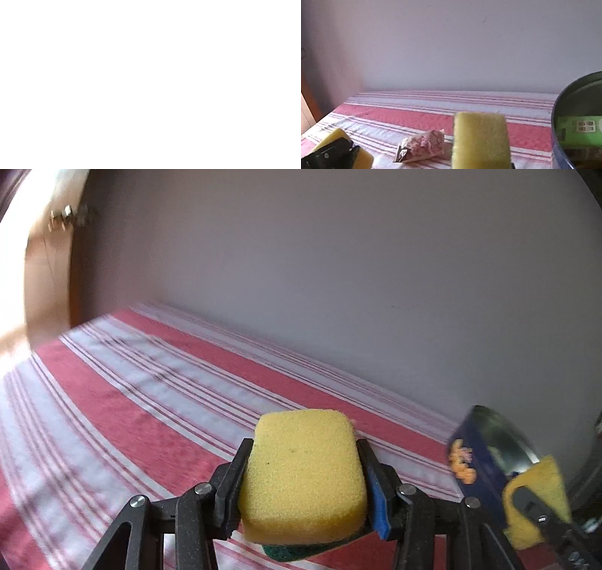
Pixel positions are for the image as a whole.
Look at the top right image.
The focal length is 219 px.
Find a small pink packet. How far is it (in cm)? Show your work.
Location: (422, 146)
Edges: (418, 134), (423, 160)
Span in pixels = √((423 − 418)² + (160 − 134)²) = 26 px
Real span ≈ 3.1 cm
Distance from the camera = focal length × real span / span in pixels = 219 × 3.1 / 26 = 26.1 cm
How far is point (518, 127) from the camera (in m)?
0.27
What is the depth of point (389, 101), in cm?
44.0
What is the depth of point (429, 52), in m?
0.40
